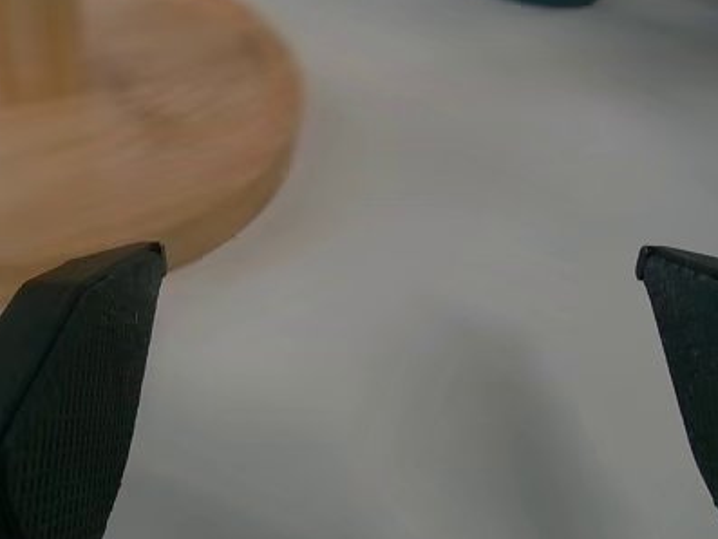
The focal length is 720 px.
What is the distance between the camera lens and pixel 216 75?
0.19 m

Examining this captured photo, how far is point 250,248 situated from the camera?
6.43 inches

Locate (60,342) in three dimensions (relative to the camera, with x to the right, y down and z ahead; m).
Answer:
(-0.029, 0.007, 0.069)

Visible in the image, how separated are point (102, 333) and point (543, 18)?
238 millimetres

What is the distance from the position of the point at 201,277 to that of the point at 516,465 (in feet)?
0.25

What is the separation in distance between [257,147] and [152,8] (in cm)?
6.6

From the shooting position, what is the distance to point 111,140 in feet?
0.54

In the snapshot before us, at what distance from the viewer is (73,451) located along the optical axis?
7.1 centimetres

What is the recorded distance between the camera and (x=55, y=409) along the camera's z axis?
6.7 centimetres

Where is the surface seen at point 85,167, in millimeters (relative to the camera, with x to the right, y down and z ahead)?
(-61, -23, 157)

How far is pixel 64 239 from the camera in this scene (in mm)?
144

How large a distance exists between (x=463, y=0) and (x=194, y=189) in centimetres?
15.8

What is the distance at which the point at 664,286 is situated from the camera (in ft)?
0.32

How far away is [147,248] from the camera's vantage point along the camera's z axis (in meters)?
0.10

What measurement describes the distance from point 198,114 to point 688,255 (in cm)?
12.0

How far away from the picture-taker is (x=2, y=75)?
0.15 meters

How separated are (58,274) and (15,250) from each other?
0.225 feet

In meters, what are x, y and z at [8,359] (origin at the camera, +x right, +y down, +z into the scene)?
(-0.032, 0.008, 0.066)
